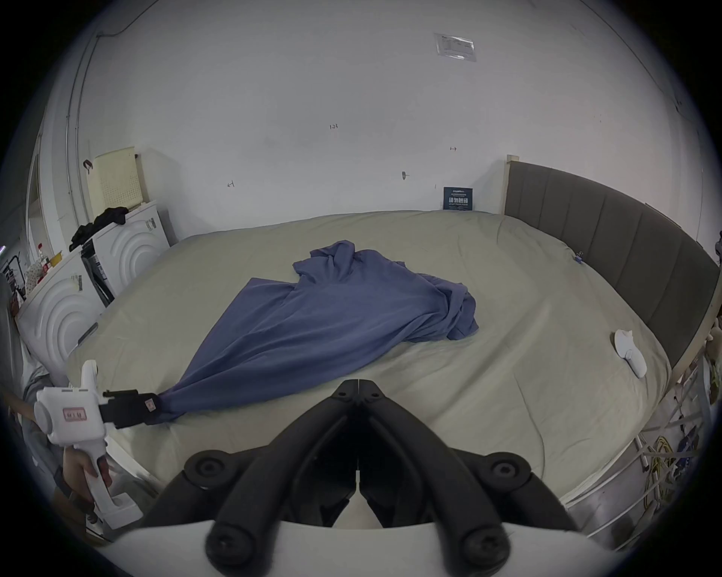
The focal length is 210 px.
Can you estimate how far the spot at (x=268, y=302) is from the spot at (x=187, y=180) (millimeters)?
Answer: 1275mm
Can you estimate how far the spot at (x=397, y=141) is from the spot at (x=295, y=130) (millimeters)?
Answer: 522mm
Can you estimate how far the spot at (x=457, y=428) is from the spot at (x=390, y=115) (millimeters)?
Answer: 1195mm
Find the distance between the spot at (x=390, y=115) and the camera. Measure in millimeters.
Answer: 817mm
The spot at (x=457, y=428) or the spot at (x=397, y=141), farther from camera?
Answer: the spot at (x=397, y=141)
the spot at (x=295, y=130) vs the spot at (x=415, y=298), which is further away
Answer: the spot at (x=295, y=130)
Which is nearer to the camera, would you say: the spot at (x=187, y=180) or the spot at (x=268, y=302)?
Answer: the spot at (x=268, y=302)
